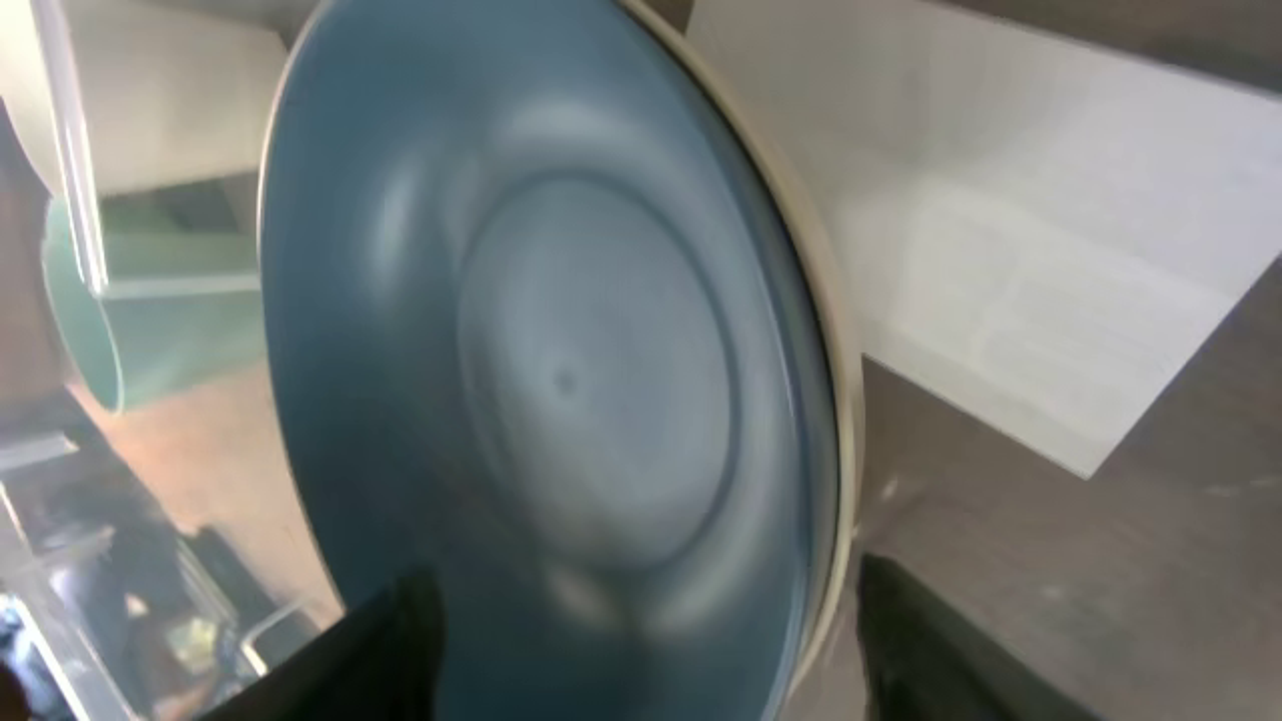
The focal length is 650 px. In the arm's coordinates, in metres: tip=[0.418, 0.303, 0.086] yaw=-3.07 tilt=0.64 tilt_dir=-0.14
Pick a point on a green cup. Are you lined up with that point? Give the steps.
Green cup: at (167, 337)
Where the gripper would land if it went straight down: (842, 413)
Gap right in the picture ~ -0.240 m
Gap up in the picture ~ -0.006 m (measured in the arm's xy plane; from this camera angle, the point appears above the landing spot)
Picture right, in the arm's axes = (cos(yaw), sin(yaw)) = (cos(-3.07), sin(-3.07)) = (-0.997, -0.072)
Picture up, in the arm's axes = (-sin(yaw), cos(yaw)) = (0.072, -0.997)
Move = gap right * picture right + gap up * picture up = -0.240 * (-0.997, -0.072) + (-0.006) * (0.072, -0.997) = (0.239, 0.023) m
Target = tip + move = (0.418, 0.303) + (0.239, 0.023) = (0.657, 0.326) m
Length of the move = sqrt(0.239**2 + 0.023**2) = 0.240 m
Lined up (within 0.02 m)? 0.240 >= 0.02, so no
